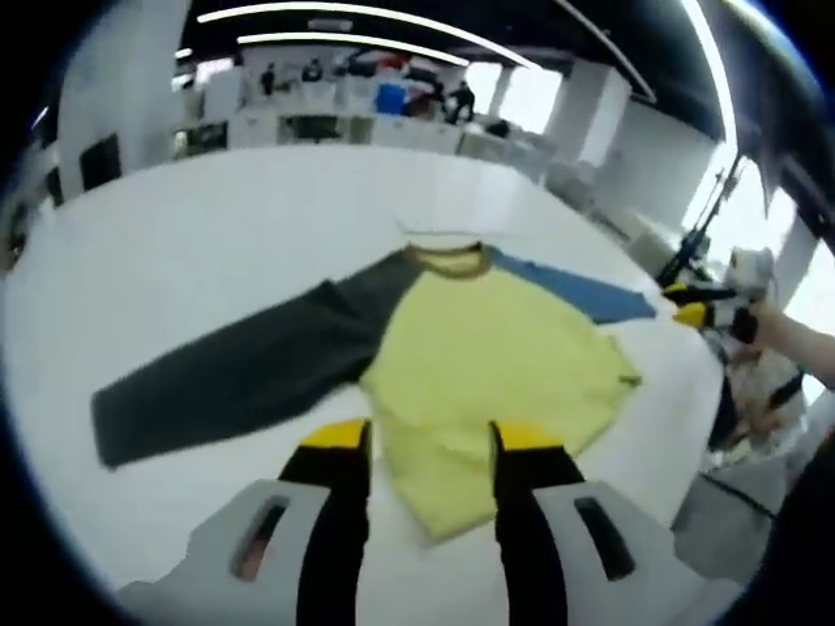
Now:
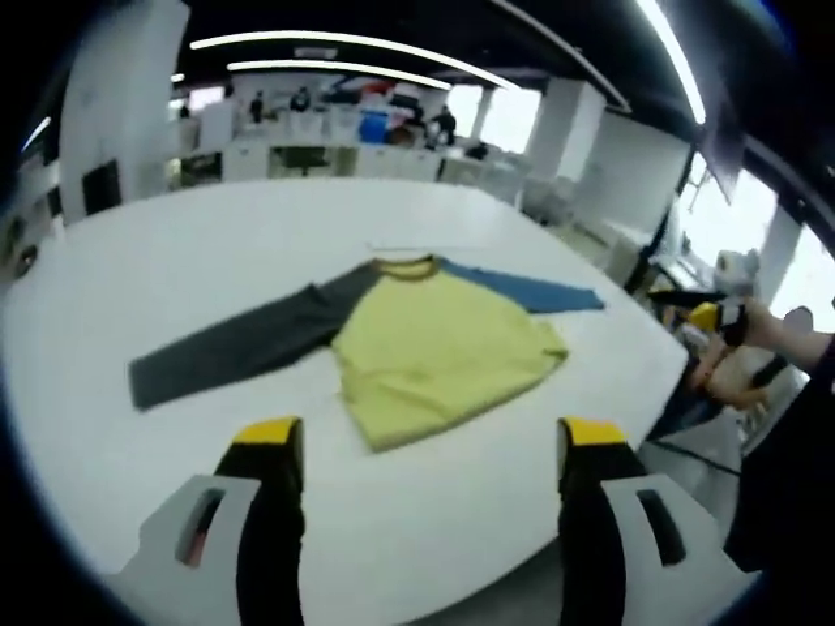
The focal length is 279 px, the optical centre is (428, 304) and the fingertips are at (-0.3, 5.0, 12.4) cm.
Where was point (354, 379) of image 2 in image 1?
[399, 437]
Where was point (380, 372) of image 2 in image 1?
[434, 424]
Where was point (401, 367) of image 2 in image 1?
[459, 411]
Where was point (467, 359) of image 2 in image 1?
[541, 394]
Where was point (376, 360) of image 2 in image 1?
[427, 401]
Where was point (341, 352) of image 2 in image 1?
[377, 392]
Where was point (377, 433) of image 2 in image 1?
[435, 517]
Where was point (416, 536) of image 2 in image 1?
out of view
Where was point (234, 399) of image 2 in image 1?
[230, 457]
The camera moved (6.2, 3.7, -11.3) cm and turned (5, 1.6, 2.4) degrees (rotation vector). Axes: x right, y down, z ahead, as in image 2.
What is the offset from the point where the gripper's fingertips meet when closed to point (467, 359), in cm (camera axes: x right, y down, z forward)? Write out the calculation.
Match in image 1: (541, 394)
Lens distortion: too large to triangulate
Depth ≈ 37.3 cm
Right of the camera ≈ 5.4 cm
Down from the camera ≈ 7.5 cm
From the fingertips = (right, down, depth) - fingertips = (5.4, 7.5, 37.3) - (-0.3, 5.0, 12.4) = (5.7, 2.5, 24.9) cm
Would the fingertips close on that exact spot? no
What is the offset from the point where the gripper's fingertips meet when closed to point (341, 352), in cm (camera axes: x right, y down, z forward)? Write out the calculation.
Match in image 1: (377, 392)
Lens distortion: small
With the camera's turn undone = (377, 392) rotated by (-5, -1.6, -2.4) degrees = (371, 423)
Disparity in y = 423 - 352 = 71 px
Pixels from centre = 423 - 304 = 119 px
Depth = (focal length · move down - pixels from centre · move ahead) / disparity = (279 · 3.7 - 119 · (-11.3)) / 71 = (1032.3 - (-1344.7)) / 71 = 2377 / 71 = 33.5 cm
Right of the camera ≈ -11.0 cm
Down from the camera ≈ 6.1 cm
From the fingertips = (right, down, depth) - fingertips = (-11.0, 6.1, 33.5) - (-0.3, 5.0, 12.4) = (-10.7, 1.1, 21.1) cm
Would the fingertips close on that exact spot? no
